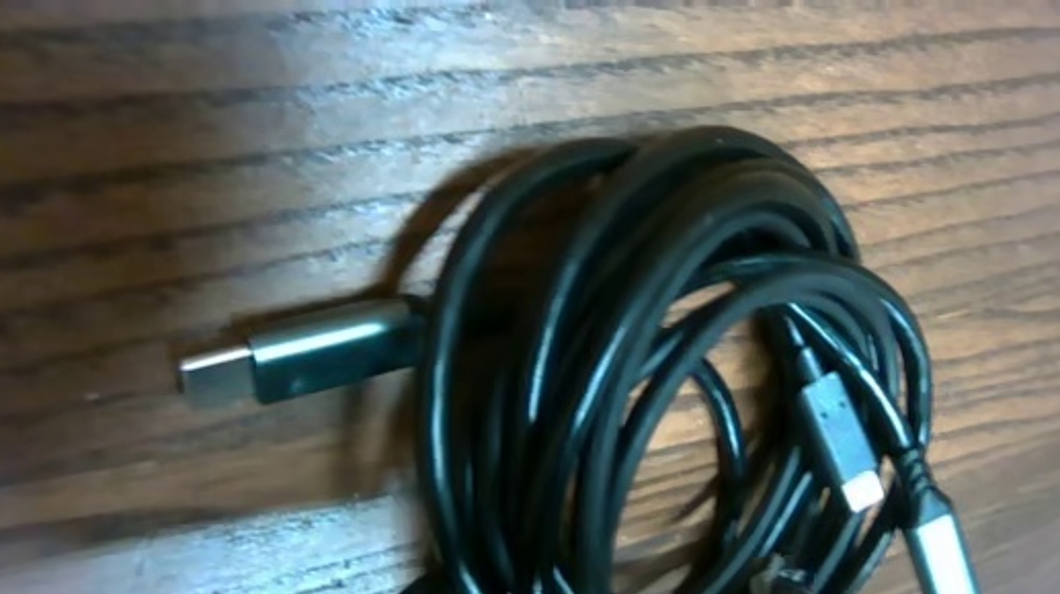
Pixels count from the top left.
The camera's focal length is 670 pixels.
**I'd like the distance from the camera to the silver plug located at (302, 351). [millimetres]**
~90 mm

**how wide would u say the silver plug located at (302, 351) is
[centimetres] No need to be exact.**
~1 cm

